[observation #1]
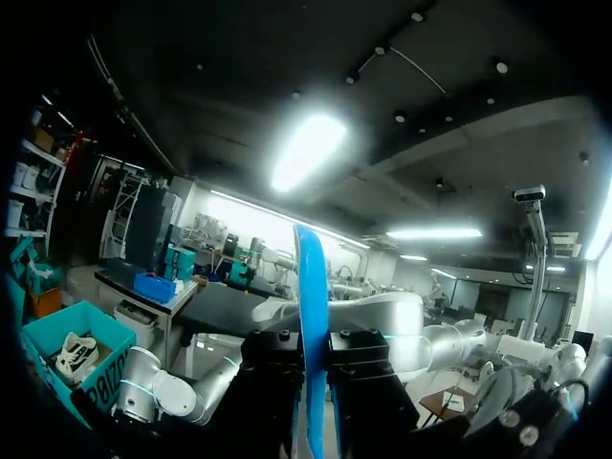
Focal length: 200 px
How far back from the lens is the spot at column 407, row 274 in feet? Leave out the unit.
15.0
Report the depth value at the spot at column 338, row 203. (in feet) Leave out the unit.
11.6
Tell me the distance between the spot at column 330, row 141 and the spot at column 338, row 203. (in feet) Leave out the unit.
6.6
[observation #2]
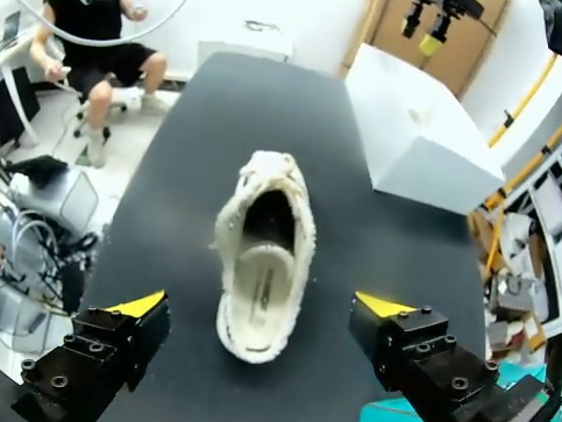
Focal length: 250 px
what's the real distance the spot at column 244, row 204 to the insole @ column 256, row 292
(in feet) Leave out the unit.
0.3
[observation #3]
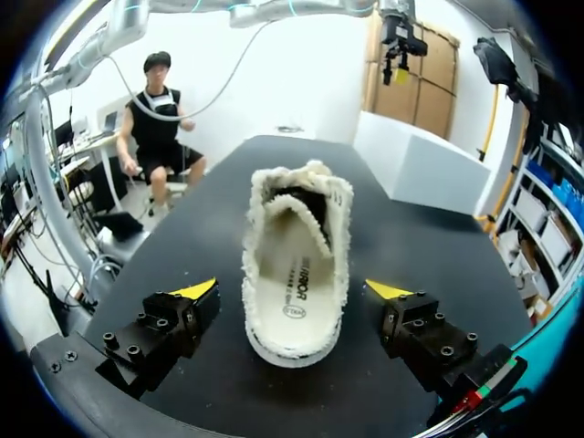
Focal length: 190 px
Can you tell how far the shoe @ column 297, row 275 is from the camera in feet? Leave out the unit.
0.5
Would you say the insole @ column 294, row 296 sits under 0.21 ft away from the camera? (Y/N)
N
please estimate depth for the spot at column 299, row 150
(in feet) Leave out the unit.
1.8
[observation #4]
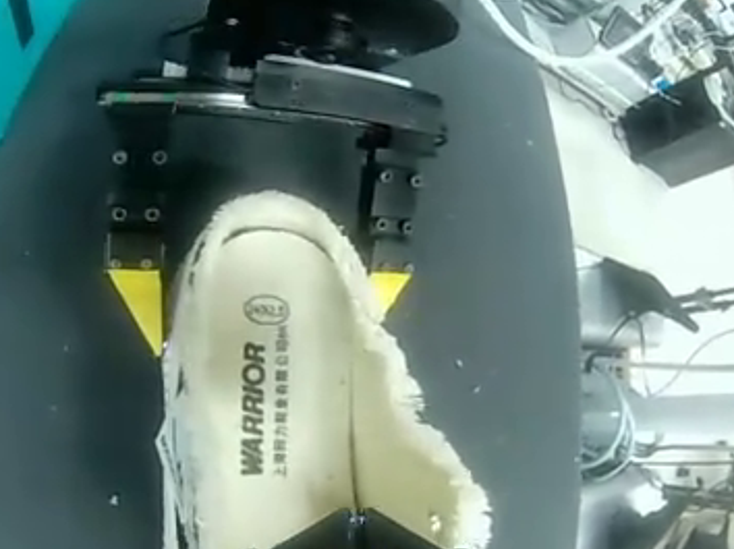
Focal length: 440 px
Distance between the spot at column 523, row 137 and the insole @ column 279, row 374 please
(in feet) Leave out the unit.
0.8
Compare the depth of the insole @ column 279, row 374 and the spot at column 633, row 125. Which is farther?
spot at column 633, row 125
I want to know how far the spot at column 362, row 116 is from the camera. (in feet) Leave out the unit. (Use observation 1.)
4.9
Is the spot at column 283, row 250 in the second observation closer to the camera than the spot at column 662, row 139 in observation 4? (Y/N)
Y
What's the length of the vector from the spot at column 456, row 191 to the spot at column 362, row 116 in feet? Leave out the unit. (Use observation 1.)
5.1
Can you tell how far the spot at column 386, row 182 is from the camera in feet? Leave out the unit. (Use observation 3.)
1.2
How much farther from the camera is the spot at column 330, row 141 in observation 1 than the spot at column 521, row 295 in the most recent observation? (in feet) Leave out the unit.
4.2
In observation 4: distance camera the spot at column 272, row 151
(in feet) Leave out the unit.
0.7
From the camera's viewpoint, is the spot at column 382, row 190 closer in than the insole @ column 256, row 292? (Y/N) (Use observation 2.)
N
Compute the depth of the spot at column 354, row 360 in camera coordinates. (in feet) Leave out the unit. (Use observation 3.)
0.4
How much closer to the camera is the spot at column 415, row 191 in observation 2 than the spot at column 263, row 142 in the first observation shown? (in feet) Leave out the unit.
6.0
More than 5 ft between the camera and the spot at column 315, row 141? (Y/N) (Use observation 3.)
N
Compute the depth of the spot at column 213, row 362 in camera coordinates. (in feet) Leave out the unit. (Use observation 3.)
0.4
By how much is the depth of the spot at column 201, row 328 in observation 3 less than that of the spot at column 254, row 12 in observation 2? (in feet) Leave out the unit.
3.2
